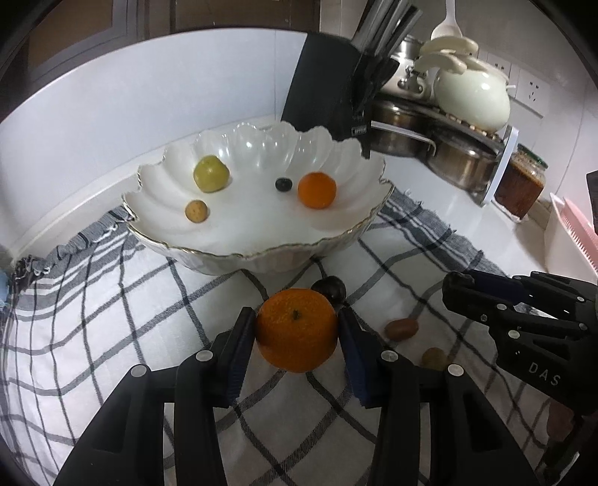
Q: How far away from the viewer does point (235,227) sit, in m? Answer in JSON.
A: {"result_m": 0.243}
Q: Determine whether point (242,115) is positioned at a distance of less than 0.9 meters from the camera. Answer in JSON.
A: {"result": true}
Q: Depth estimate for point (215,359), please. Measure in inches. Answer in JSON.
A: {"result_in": 2.9}
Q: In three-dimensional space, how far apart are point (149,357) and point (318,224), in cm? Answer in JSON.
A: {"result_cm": 21.0}
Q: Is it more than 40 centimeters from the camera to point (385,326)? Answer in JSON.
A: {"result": false}
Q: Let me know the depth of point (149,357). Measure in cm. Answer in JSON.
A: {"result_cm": 14.6}
